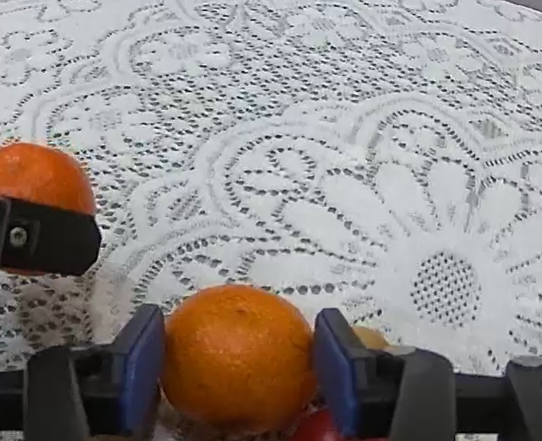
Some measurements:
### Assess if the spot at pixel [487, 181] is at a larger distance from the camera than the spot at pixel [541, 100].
no

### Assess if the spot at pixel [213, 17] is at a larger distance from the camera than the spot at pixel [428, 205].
yes

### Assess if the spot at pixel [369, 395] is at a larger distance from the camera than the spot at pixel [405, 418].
yes

